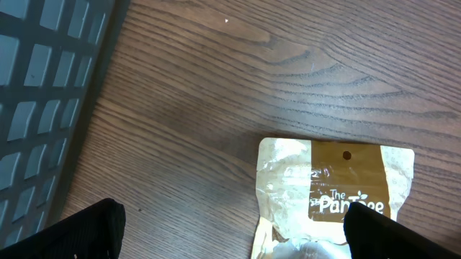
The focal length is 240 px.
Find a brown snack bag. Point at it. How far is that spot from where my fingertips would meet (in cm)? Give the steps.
Where the fingertips would meet: pixel (228, 212), depth ≈ 9.5 cm
Brown snack bag: pixel (318, 175), depth ≈ 18.8 cm
Ahead = object depth - fingertip depth = 18.8 - 9.5 = 9.3 cm
Right of the fingertips ≈ 7.1 cm
Down from the fingertips ≈ 0.3 cm
Straight-line distance = sqrt(ahead^2 + right^2 + down^2) = sqrt(9.3^2 + 7.1^2 + 0.3^2) = 11.7 cm
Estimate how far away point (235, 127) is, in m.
0.23
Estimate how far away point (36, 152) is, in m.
0.17
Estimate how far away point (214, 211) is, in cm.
24.6
